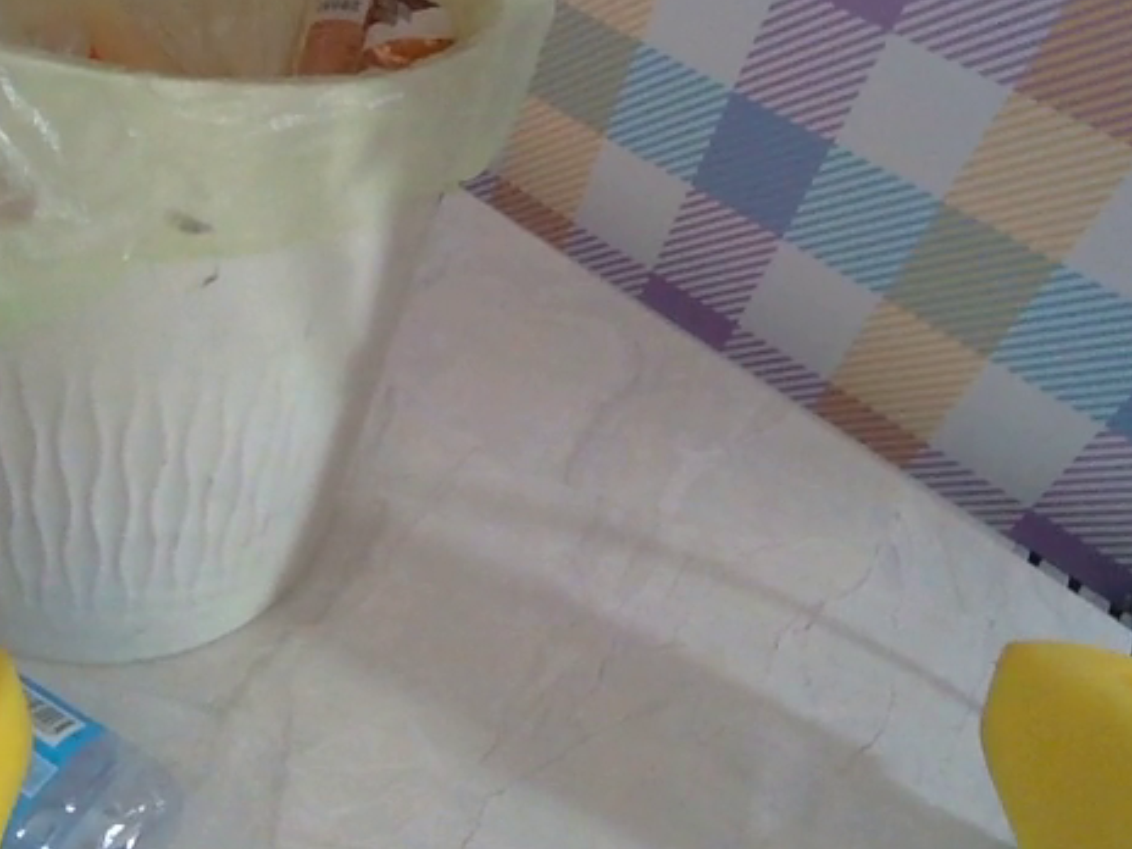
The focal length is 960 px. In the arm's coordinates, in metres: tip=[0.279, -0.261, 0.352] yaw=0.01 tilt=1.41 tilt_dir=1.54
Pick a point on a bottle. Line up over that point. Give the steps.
Bottle: at (96, 813)
Where the gripper would land: below the picture
Error right in the picture ≈ -0.075 m
Error up in the picture ≈ 0.122 m
Picture right, in the arm's axes = (cos(yaw), sin(yaw)) = (cos(0.01), sin(0.01)) = (1.000, 0.010)
Picture up, in the arm's axes = (-sin(yaw), cos(yaw)) = (-0.010, 1.000)
Move = error right × picture right + error up × picture up = -0.075 × (1.000, 0.010) + 0.122 × (-0.010, 1.000) = (-0.076, 0.121) m
Goal = tip + move = (0.279, -0.261) + (-0.076, 0.121) = (0.203, -0.140) m
Length of the move = √((-0.076)² + 0.121²) = 0.143 m
Lined up to begin with (within 0.02 m)? 0.143 ≥ 0.02, so no
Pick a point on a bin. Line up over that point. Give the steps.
Bin: at (106, 379)
Where the gripper would land: below the picture
Error right in the picture ≈ -0.094 m
Error up in the picture ≈ 0.185 m
Picture right, in the arm's axes = (cos(yaw), sin(yaw)) = (cos(0.01), sin(0.01)) = (1.000, 0.010)
Picture up, in the arm's axes = (-sin(yaw), cos(yaw)) = (-0.010, 1.000)
Move = error right × picture right + error up × picture up = -0.094 × (1.000, 0.010) + 0.185 × (-0.010, 1.000) = (-0.096, 0.184) m
Goal = tip + move = (0.279, -0.261) + (-0.096, 0.184) = (0.183, -0.077) m
Length of the move = √((-0.096)² + 0.184²) = 0.208 m
Lined up to begin with (within 0.02 m)? 0.208 ≥ 0.02, so no
